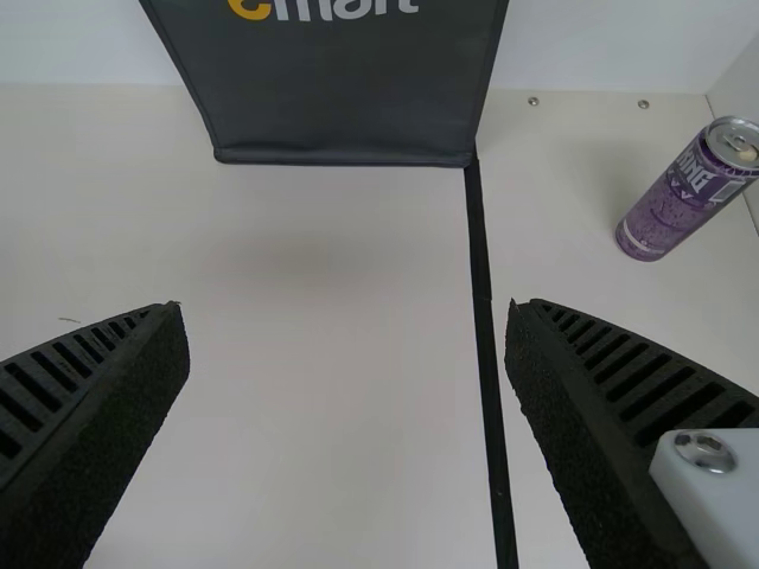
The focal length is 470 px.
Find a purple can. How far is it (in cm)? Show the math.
Location: (688, 191)
Edge pixels: (670, 164), (714, 215)
Size in the image = √((714 − 670)² + (215 − 164)²) = 67 px
Real size ≈ 5.8 cm
Distance from the camera = focal length × real size ÷ size in the image = 470 × 5.8 ÷ 67 = 40.7 cm
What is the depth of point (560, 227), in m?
0.509
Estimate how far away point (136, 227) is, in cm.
50.1
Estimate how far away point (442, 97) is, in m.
0.458
